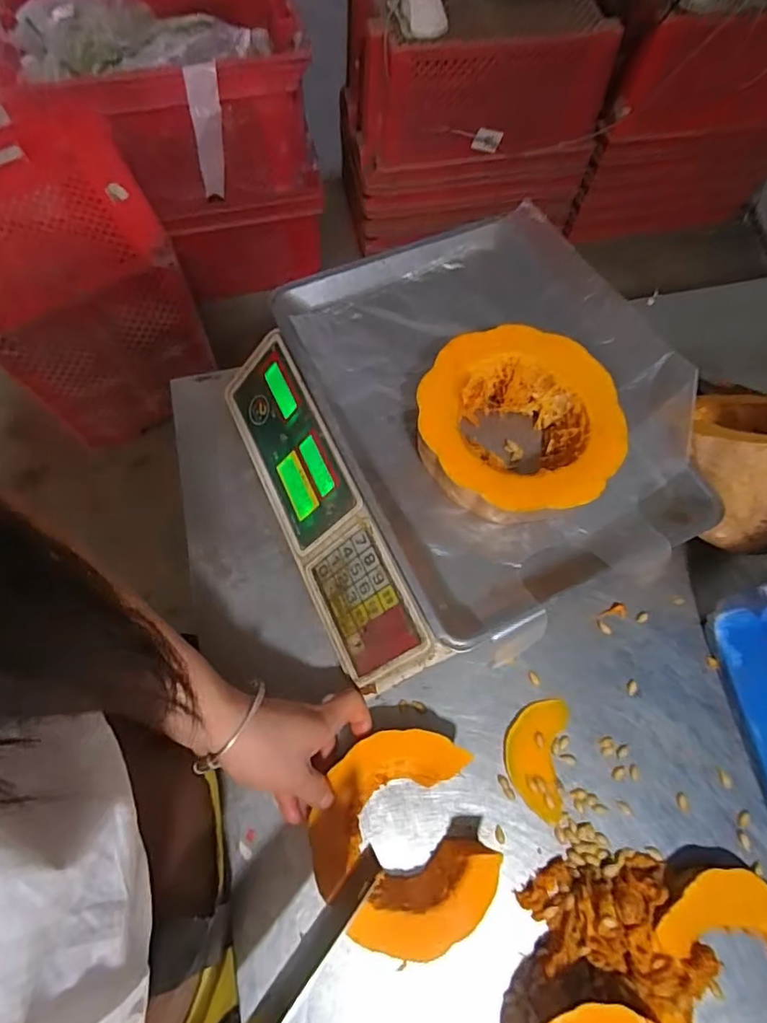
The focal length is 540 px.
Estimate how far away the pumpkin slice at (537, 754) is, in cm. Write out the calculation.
Opposite edges: (552, 698), (546, 823)
Physical span ≈ 10.2 cm
Apparent span = √((552 − 546)² + (823 − 698)²) = 125 px
Distance from the camera = focal length × physical span ÷ apparent span = 540 × 10.2 ÷ 125 = 44.1 cm
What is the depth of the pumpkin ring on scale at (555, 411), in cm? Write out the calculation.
Opposite edges: (417, 425), (627, 425)
Physical span ≈ 15.9 cm
Apparent span = 627 − 417 = 210 px
Distance from the camera = focal length × physical span ÷ apparent span = 540 × 15.9 ÷ 210 = 40.9 cm
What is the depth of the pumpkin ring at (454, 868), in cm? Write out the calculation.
Opposite edges: (409, 728), (408, 962)
Physical span ≈ 17.4 cm
Apparent span = √((409 − 408)² + (962 − 728)²) = 234 px
Distance from the camera = focal length × physical span ÷ apparent span = 540 × 17.4 ÷ 234 = 40.2 cm
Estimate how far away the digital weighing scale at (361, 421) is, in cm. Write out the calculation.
Opposite edges: (285, 539), (693, 365)
Physical span ≈ 38.3 cm
Apparent span = √((693 − 285)² + (539 − 365)²) = 444 px
Distance from the camera = focal length × physical span ÷ apparent span = 540 × 38.3 ÷ 444 = 46.6 cm
